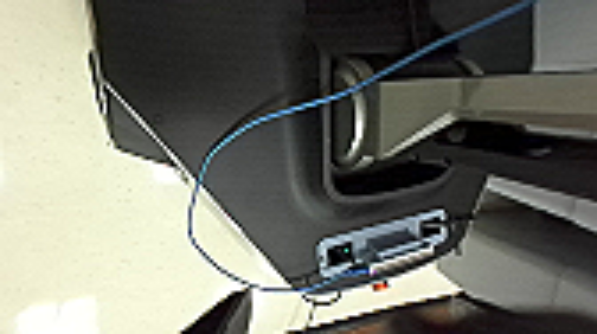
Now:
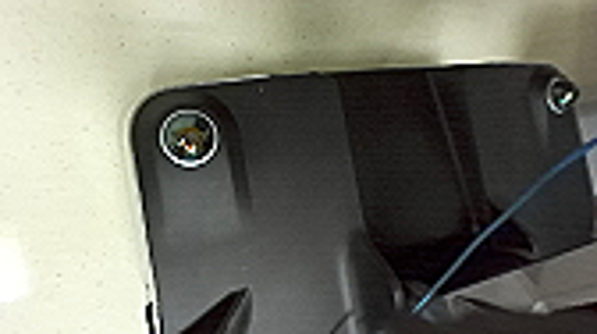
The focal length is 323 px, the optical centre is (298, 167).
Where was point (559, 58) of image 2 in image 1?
out of view
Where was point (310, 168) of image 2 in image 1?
out of view
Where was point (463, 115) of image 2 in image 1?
out of view
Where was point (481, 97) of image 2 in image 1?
out of view
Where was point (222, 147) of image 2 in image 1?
out of view
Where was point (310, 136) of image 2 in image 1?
out of view
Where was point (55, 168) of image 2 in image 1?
out of view
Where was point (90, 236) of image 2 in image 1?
[45, 49]
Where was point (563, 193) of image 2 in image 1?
[504, 35]
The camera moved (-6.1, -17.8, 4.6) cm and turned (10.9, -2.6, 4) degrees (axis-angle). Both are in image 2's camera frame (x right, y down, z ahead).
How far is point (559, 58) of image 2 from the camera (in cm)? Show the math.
Match in image 1: out of view, so can't triangulate
Depth by eye ≈ 96.5 cm
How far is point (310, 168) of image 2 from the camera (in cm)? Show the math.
Match in image 1: out of view, so can't triangulate
Depth by eye ≈ 35.5 cm
